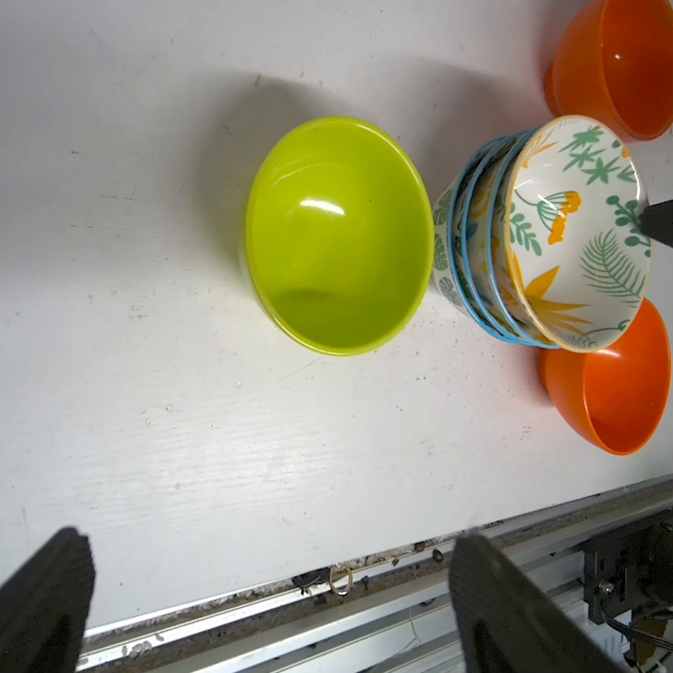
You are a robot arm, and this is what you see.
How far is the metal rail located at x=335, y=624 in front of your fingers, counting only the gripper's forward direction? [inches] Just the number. 4.1
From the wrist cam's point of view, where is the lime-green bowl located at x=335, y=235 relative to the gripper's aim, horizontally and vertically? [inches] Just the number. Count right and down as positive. [1.4, -0.1]
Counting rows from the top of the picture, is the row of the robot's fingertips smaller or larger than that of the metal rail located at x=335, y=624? smaller
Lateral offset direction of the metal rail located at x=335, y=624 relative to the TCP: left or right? right
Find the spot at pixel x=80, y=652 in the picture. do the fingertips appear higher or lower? higher
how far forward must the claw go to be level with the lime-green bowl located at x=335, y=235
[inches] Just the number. 7.5
